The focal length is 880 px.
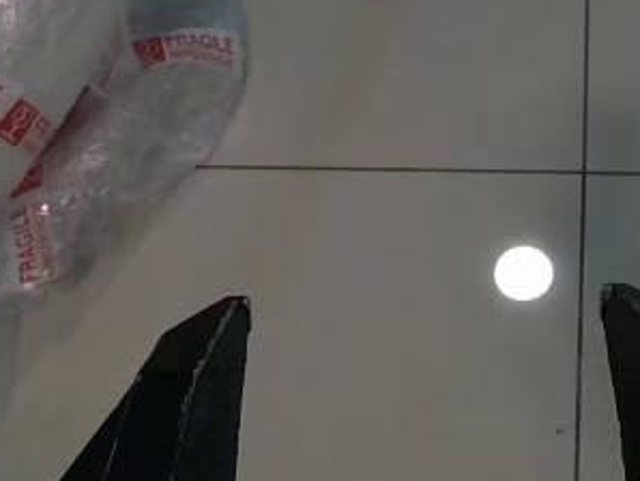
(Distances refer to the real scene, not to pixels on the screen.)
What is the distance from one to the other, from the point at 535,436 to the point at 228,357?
60.7cm

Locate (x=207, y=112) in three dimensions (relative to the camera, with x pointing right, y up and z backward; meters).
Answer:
(-0.105, 0.119, -0.820)

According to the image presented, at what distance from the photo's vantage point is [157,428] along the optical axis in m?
0.08

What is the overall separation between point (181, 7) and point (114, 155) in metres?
0.16

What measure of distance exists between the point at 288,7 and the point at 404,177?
22.5cm

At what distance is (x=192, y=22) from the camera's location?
81.7 centimetres

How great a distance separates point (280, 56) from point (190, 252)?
212 millimetres

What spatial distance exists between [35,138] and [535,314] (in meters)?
0.42

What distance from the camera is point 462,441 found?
683 millimetres

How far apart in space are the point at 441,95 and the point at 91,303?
37.2 cm

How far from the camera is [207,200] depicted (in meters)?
0.81

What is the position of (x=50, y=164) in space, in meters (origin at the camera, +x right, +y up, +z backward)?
(-0.229, 0.065, -0.754)

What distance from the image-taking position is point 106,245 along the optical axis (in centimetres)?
81.4

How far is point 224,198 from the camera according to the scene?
81.1 centimetres

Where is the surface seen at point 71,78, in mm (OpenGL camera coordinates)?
(-191, 126, -683)

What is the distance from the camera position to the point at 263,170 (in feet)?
2.67

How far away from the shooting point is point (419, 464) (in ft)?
2.25

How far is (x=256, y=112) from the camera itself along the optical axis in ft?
2.74
